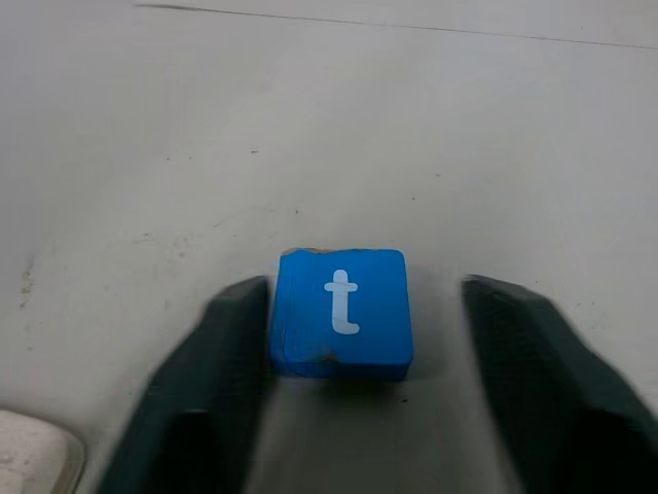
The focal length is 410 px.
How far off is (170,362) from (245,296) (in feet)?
0.073

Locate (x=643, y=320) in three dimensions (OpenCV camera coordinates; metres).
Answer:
(0.080, 0.019, 0.101)

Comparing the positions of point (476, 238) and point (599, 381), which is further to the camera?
point (476, 238)

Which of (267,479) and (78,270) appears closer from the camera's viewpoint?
(267,479)

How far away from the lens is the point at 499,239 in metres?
0.117

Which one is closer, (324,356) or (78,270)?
(324,356)

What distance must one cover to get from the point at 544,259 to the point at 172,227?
108mm

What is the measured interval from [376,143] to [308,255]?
61 mm

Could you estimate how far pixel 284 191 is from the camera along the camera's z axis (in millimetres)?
133

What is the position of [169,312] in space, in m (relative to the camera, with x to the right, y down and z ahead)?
(-0.040, 0.017, 0.106)

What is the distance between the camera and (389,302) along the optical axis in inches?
3.67

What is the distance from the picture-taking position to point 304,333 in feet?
0.291

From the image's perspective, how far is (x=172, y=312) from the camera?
10.6 cm

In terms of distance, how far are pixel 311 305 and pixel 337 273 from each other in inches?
0.43

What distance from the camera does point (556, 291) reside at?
10.6 cm

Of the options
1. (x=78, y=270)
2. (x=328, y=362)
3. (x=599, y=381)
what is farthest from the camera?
(x=78, y=270)

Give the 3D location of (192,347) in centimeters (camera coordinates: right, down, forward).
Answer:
(-2.3, 1.8, 7.0)

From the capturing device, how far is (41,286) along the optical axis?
0.112m

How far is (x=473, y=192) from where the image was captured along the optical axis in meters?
0.128

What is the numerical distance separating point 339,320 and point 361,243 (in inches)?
1.33

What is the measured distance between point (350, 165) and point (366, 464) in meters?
0.091

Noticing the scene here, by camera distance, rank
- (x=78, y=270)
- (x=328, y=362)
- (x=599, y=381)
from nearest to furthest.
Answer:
(x=599, y=381), (x=328, y=362), (x=78, y=270)

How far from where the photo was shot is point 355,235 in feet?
0.396
